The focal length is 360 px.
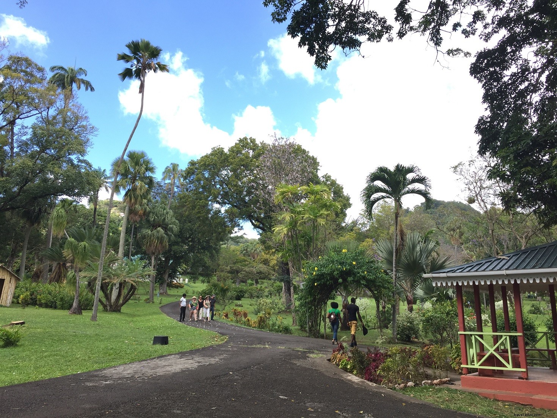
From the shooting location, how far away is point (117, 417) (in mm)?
5047

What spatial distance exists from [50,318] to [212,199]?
649 inches

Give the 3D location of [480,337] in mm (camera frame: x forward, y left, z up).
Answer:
(8438, -4683, -2968)

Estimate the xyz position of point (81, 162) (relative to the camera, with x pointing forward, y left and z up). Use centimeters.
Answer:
(3142, 1695, 403)

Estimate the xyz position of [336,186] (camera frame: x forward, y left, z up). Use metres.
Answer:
(33.12, -5.30, 2.05)

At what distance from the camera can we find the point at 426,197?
49.2 ft

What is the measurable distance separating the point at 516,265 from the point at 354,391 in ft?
13.4

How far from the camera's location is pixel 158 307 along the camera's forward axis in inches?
1267

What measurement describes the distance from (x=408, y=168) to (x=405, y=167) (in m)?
0.11

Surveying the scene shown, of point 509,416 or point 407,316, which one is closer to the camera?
point 509,416

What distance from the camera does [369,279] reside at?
576 inches

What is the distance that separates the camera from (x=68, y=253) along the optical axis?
67.3ft

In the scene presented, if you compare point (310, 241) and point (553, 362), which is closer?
point (553, 362)

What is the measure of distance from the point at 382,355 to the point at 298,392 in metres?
2.85

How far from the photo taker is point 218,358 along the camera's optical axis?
32.1 feet

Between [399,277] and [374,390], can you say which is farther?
[399,277]

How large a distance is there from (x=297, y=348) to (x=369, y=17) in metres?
10.4

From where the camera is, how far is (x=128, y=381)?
7.08 metres

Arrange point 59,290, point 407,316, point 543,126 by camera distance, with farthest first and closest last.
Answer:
point 59,290 → point 407,316 → point 543,126

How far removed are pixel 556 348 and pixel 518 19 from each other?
10.4 m

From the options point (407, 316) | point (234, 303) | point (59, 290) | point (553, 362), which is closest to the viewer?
point (553, 362)

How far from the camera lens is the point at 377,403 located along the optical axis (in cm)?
635

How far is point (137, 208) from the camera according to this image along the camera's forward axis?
29.0m
